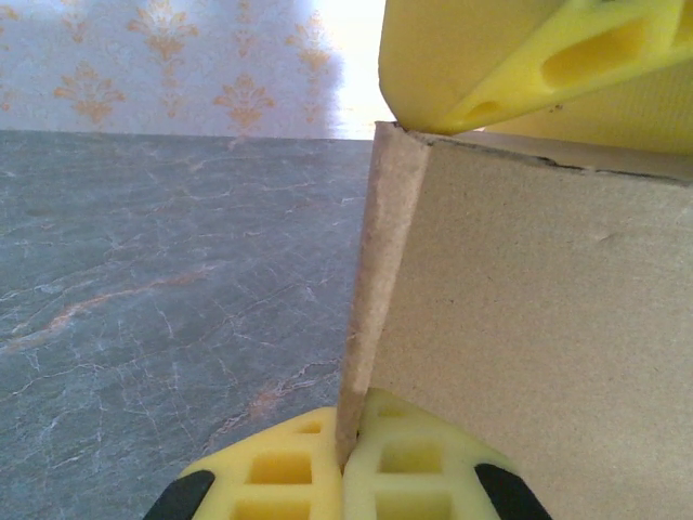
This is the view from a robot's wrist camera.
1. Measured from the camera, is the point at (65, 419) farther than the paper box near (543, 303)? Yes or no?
Yes
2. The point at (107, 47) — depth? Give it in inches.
Approximately 15.1 in.
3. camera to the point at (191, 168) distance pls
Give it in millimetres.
About 375 mm from the camera.
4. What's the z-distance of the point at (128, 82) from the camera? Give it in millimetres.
403 mm from the camera.
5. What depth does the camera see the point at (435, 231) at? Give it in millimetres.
About 82 mm from the camera.
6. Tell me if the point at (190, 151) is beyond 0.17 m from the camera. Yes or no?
Yes
